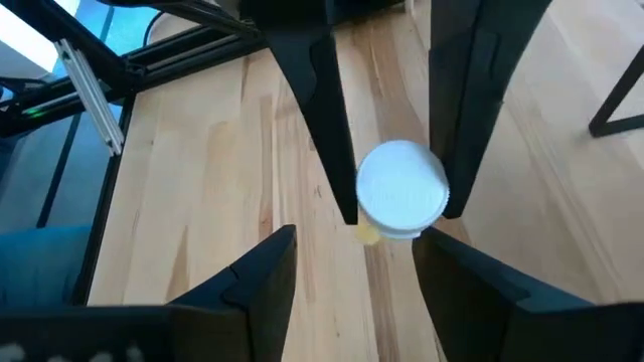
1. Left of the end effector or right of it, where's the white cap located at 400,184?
right
